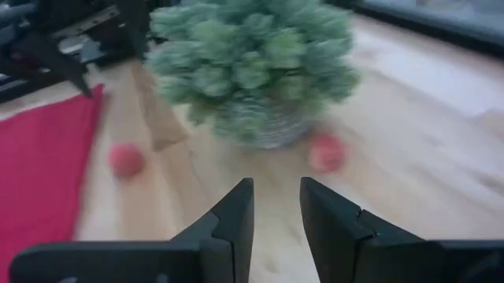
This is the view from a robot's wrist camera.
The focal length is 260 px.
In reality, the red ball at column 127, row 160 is 0.032 metres wide.
